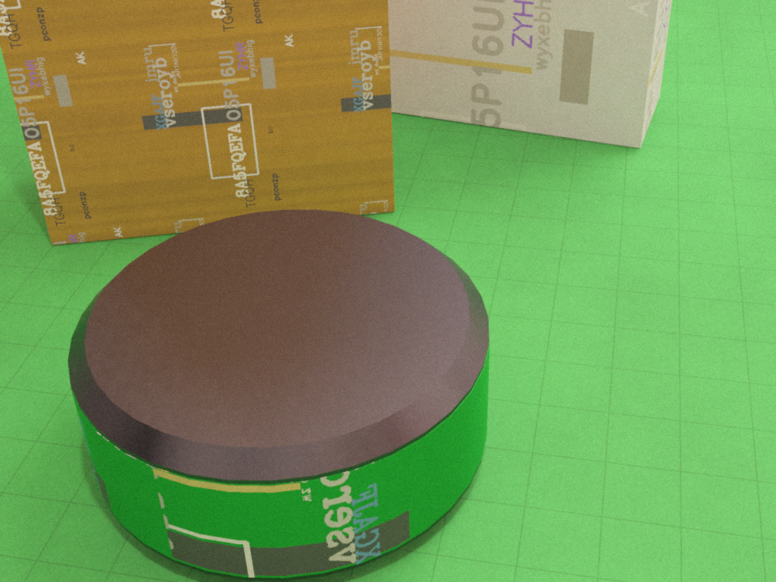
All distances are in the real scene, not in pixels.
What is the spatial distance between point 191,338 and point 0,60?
23.9 centimetres

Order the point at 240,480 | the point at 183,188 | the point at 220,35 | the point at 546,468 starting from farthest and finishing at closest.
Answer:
the point at 183,188 → the point at 220,35 → the point at 546,468 → the point at 240,480

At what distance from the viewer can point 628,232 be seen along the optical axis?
302 millimetres

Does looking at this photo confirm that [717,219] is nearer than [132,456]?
No

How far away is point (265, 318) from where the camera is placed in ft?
0.717

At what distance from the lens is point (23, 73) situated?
27.4cm

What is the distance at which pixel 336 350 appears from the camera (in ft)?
0.689

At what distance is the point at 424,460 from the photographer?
201 mm

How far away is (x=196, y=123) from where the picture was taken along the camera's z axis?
28.8cm

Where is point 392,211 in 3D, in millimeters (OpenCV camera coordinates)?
(1, -23, 312)

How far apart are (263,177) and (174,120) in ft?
0.095

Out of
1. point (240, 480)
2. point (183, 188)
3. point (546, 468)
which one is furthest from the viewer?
point (183, 188)

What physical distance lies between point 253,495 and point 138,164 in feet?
0.430

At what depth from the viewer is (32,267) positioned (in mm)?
297

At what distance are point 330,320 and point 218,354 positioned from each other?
0.023 meters

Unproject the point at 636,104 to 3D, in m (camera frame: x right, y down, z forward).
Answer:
(0.075, -0.056, 0.329)

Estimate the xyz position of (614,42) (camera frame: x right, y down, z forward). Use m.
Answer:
(0.066, -0.073, 0.321)

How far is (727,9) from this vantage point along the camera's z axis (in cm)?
42.3

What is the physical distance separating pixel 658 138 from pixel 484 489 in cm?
16.1

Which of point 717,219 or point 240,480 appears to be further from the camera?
point 717,219

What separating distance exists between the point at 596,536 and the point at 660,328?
7.0 centimetres

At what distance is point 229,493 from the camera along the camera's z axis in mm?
191

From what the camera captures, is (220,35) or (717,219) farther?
(717,219)
